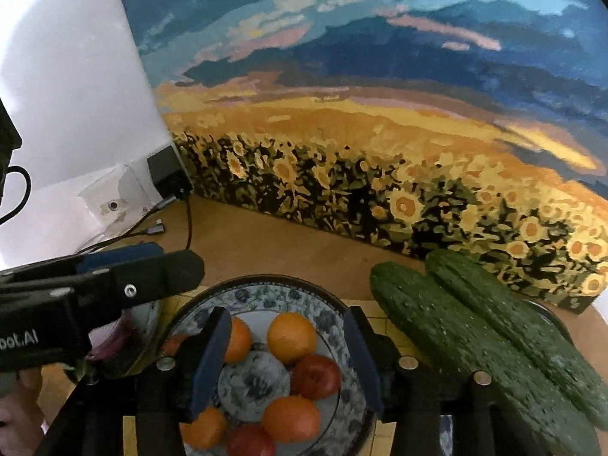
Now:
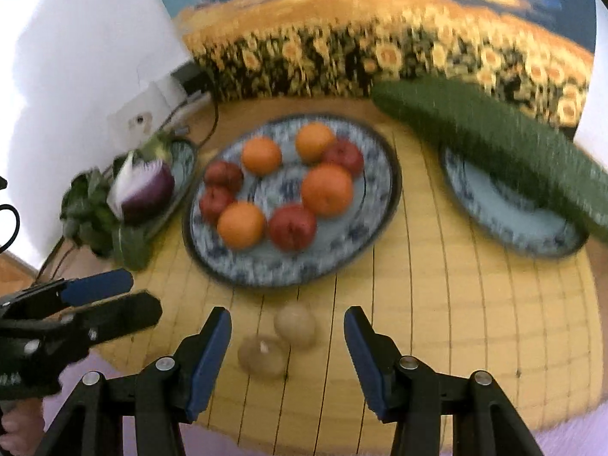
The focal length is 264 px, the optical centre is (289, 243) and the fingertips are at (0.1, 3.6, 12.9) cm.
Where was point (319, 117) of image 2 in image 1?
[303, 291]
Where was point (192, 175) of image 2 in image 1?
[160, 313]
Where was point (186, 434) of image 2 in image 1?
out of view
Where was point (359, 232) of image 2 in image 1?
out of view
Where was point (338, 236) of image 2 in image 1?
out of view
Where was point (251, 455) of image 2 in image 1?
out of view
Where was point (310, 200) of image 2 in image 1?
[273, 428]
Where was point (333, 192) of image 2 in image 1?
[297, 432]
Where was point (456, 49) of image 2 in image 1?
[493, 215]
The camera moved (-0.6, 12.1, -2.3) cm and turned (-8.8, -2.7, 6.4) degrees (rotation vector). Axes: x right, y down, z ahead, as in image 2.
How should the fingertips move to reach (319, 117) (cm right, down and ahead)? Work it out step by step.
Match in image 1: (303, 291)
Lens distortion: too large to triangulate
Estimated depth ≈ 22.9 cm
Right of the camera ≈ 2.9 cm
Down from the camera ≈ -12.0 cm
Offset = (right, down, depth) - fingertips = (2.9, -12.0, 22.9) - (0.1, 3.6, 12.9) = (2.8, -15.6, 10.0) cm
Between the fingers? no
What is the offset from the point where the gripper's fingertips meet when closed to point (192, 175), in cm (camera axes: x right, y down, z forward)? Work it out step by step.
Match in image 1: (160, 313)
Lens distortion: too large to triangulate
Estimated depth ≈ 24.7 cm
Right of the camera ≈ -9.8 cm
Down from the camera ≈ -6.9 cm
Offset = (right, down, depth) - fingertips = (-9.8, -6.9, 24.7) - (0.1, 3.6, 12.9) = (-9.9, -10.5, 11.8) cm
Between the fingers? no
